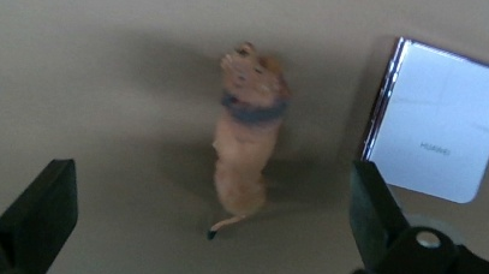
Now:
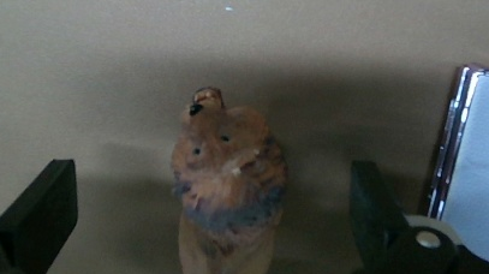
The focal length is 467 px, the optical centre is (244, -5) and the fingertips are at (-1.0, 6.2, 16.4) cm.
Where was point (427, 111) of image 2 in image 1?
[373, 66]
